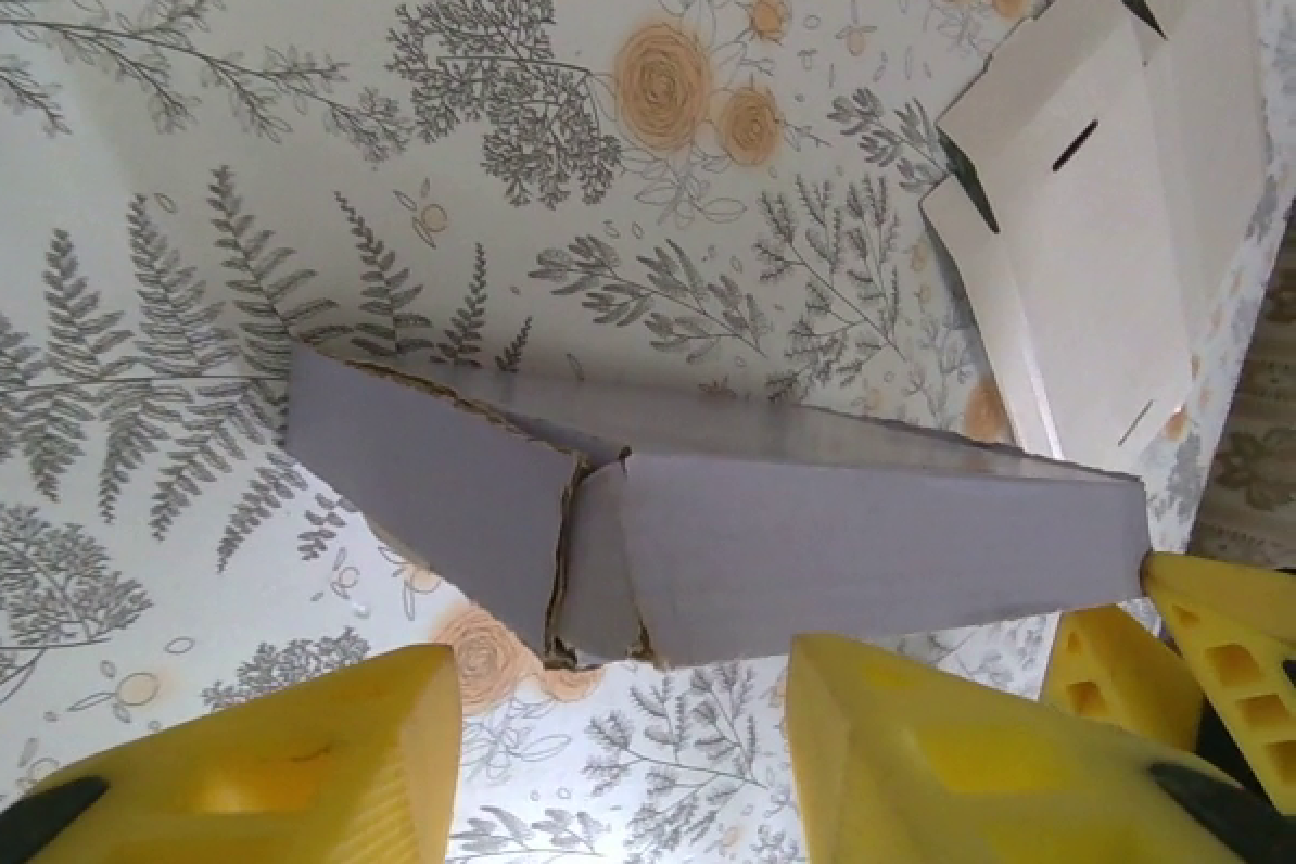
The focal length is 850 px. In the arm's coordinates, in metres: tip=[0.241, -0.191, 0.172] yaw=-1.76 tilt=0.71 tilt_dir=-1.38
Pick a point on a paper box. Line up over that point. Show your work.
Paper box: pixel (661, 526)
Where the gripper would land: (238, 412)
Gap right in the image ≈ 0.021 m
Gap up in the image ≈ 0.007 m, after correcting for the viewing angle (in raw pixels, the point is below the landing spot)
Image right, in the arm's axes = (cos(yaw), sin(yaw)) = (cos(-1.76), sin(-1.76)) = (-0.188, -0.982)
Image up, in the arm's axes = (-sin(yaw), cos(yaw)) = (0.982, -0.188)
Move = gap right × image right + gap up × image up = 0.021 × (-0.188, -0.982) + 0.007 × (0.982, -0.188) = (0.003, -0.022) m
New position = tip + move = (0.241, -0.191) + (0.003, -0.022) = (0.244, -0.213) m
Length of the move = √(0.003² + (-0.022)²) = 0.022 m
Lined up to begin with (within 0.02 m)? 0.022 ≥ 0.02, so no
